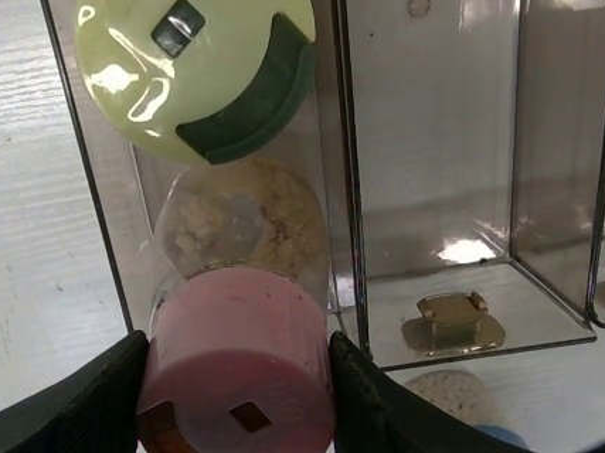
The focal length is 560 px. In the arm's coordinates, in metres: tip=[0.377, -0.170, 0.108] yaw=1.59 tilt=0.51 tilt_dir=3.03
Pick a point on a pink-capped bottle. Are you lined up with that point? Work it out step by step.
Pink-capped bottle: pixel (237, 402)
Going straight down, the gripper lands at: (235, 339)
Gap right in the image ~ -0.001 m
Gap up in the image ~ 0.001 m
Image right, in the arm's axes = (cos(yaw), sin(yaw)) = (cos(1.59), sin(1.59)) = (-0.019, 1.000)
Image up, in the arm's axes = (-sin(yaw), cos(yaw)) = (-1.000, -0.019)
Move = gap right * image right + gap up * image up = -0.001 * (-0.019, 1.000) + 0.001 * (-1.000, -0.019) = (-0.001, -0.001) m
Target = tip + move = (0.377, -0.170) + (-0.001, -0.001) = (0.376, -0.171) m
Length of the move = sqrt((-0.001)**2 + (-0.001)**2) = 0.001 m
Lined up (within 0.02 m)? 0.001 < 0.02, so yes
